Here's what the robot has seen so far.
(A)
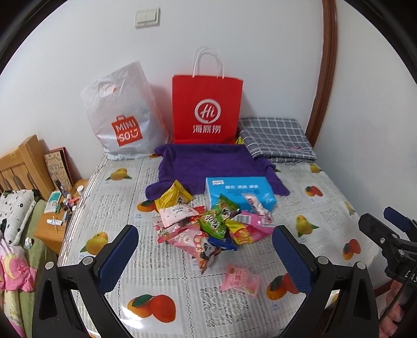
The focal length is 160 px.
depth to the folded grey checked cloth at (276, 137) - 610 millimetres
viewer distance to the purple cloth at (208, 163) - 519 millimetres
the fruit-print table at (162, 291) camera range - 222 millimetres
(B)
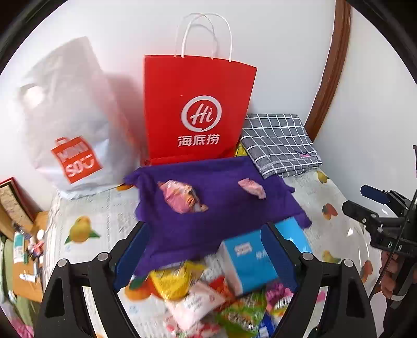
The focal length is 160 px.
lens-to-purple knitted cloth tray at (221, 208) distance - 335 millimetres
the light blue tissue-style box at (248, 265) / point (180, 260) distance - 105 millimetres
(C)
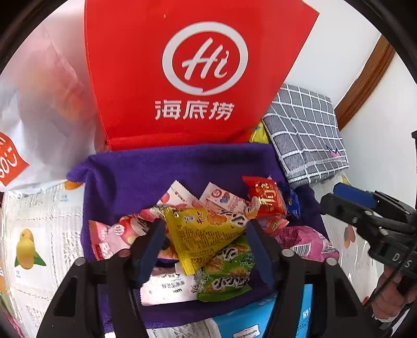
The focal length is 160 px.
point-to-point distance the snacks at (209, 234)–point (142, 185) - 117 millimetres
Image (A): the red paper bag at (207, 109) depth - 485 millimetres
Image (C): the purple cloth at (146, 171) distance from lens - 208 millimetres
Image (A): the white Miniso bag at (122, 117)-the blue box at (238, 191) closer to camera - the blue box
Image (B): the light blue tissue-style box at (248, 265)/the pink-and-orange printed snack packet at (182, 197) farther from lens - the pink-and-orange printed snack packet
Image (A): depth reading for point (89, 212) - 331 millimetres
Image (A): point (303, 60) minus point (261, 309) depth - 271 millimetres
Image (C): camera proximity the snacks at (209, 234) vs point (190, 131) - the snacks at (209, 234)
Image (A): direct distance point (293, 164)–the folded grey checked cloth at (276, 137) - 136 millimetres
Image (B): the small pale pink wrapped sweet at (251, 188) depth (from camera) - 362 millimetres
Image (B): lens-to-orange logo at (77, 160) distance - 234 millimetres
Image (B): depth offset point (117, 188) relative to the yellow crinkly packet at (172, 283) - 151 millimetres
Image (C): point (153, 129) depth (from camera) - 187 millimetres
